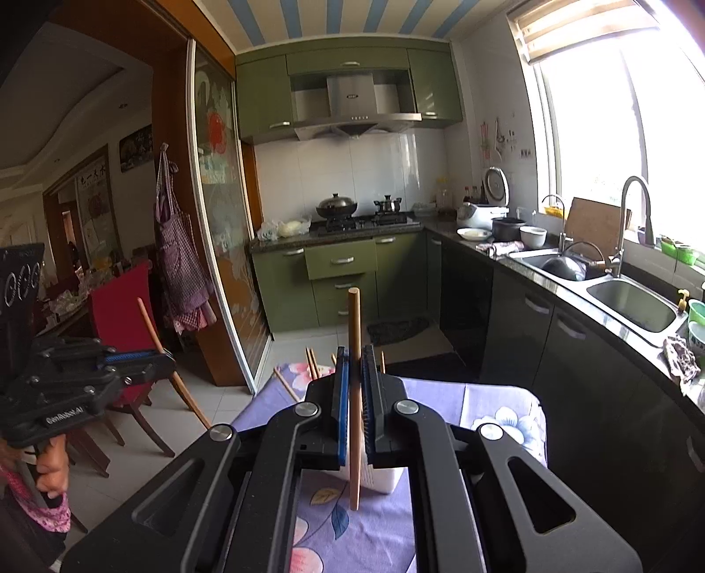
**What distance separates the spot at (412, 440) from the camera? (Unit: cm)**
Roughly 7 cm.

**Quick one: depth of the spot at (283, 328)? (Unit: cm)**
Roughly 211 cm.

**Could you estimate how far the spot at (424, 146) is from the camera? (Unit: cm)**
Roughly 215 cm.

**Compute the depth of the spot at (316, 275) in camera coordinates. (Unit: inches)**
Roughly 72 in.

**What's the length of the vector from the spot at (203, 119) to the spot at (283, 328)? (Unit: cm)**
Roughly 162 cm.

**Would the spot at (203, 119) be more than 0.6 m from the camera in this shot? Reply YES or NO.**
YES.

